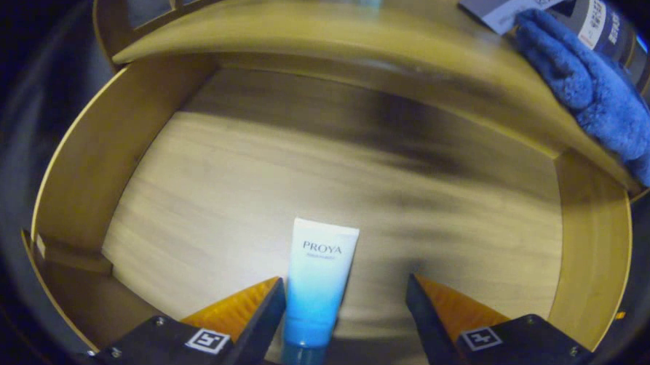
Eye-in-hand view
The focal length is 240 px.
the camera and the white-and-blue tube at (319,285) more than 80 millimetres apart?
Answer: yep
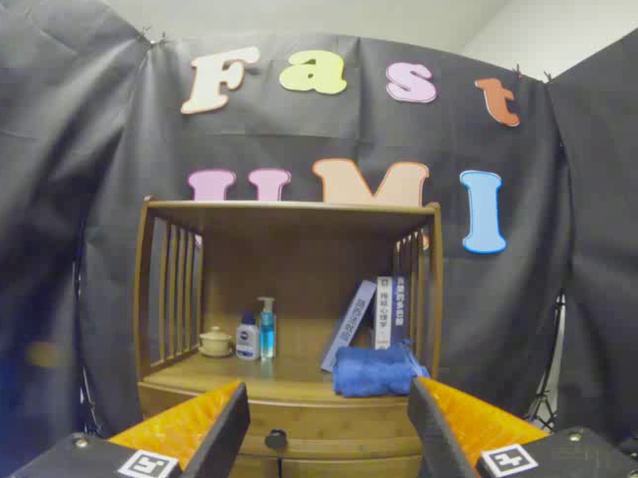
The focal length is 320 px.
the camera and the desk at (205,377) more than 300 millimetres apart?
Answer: yep
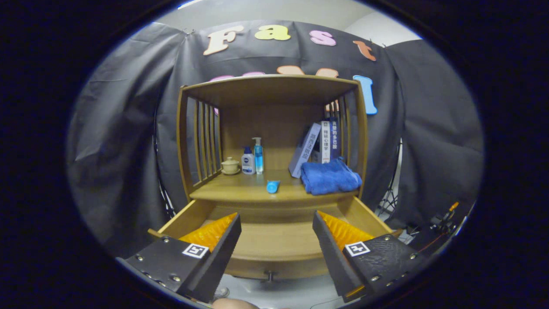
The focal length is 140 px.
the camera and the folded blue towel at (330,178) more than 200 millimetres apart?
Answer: yep
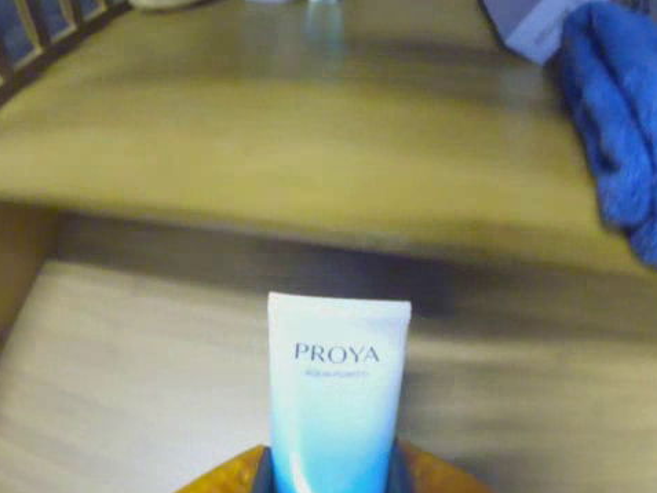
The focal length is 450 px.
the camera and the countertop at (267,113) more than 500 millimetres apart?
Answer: nope
